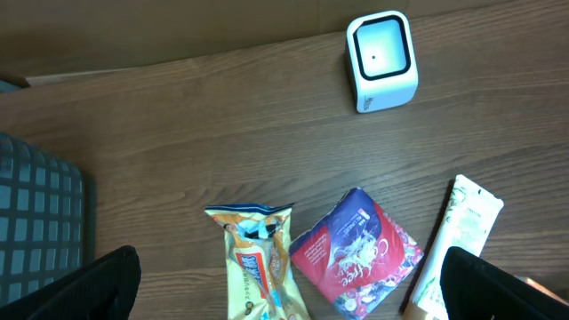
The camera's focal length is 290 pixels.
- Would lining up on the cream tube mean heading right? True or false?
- True.
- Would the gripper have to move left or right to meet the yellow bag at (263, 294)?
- Left.
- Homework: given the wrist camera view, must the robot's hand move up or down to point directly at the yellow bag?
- Down.
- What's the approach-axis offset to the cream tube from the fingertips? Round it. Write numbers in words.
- Twenty-five centimetres.
